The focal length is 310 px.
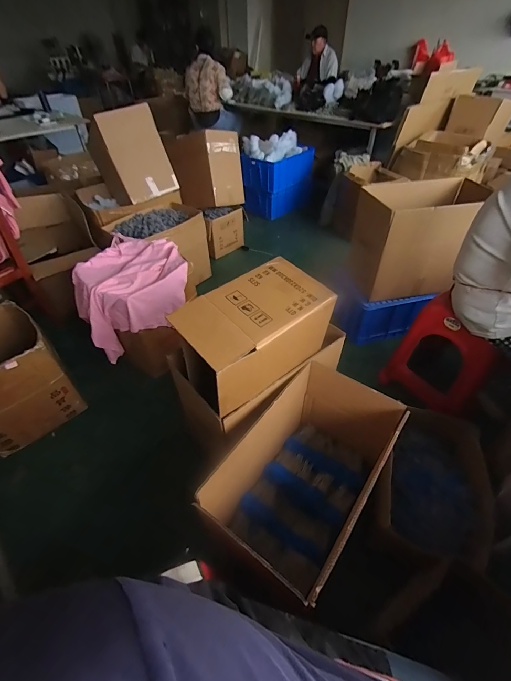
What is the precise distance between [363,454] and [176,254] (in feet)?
3.961

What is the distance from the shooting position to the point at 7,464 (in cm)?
135.1

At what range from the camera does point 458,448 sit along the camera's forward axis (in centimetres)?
102.6

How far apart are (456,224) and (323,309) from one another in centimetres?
95.6

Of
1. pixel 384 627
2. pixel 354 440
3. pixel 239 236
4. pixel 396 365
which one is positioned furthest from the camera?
pixel 239 236

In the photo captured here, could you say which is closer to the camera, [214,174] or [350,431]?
[350,431]

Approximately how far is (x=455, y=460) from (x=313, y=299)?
70.8 cm

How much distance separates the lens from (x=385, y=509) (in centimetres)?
91.1

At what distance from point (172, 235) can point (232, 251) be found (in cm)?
90.8

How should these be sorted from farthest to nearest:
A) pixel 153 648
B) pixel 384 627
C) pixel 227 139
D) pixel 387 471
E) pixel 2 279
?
1. pixel 227 139
2. pixel 2 279
3. pixel 387 471
4. pixel 384 627
5. pixel 153 648

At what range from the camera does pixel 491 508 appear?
2.954 ft

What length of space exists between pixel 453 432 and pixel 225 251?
88.24 inches

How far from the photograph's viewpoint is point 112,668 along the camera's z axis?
11.7 centimetres

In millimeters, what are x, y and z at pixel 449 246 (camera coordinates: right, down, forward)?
(912, -439, 1470)

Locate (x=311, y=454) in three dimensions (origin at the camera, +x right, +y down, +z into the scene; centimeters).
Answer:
(20.7, 41.8, 114.9)

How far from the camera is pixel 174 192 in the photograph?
228.8 centimetres

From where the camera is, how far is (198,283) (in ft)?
7.712

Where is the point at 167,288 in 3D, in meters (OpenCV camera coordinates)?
(-0.392, -0.229, 1.392)

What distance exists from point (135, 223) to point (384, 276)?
1.568 metres

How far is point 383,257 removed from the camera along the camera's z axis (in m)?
1.495

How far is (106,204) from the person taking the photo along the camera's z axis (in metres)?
2.464

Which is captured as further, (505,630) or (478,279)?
(478,279)
